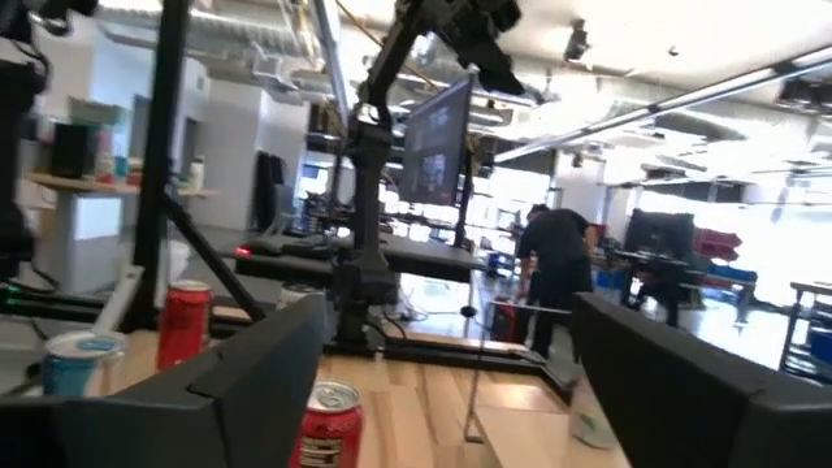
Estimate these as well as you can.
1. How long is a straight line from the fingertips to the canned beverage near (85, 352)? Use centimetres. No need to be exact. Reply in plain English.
I'd put it at 34 centimeters.
